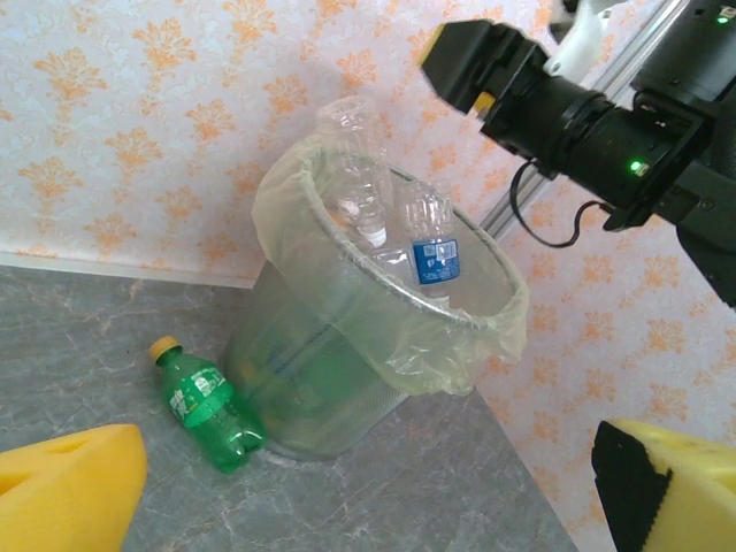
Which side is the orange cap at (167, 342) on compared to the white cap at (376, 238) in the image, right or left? left
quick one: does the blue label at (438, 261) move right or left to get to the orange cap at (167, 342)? left
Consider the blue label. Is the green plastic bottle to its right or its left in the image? left
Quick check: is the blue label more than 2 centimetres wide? yes
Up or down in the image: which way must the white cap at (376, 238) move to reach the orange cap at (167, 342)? down
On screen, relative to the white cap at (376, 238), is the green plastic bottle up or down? down
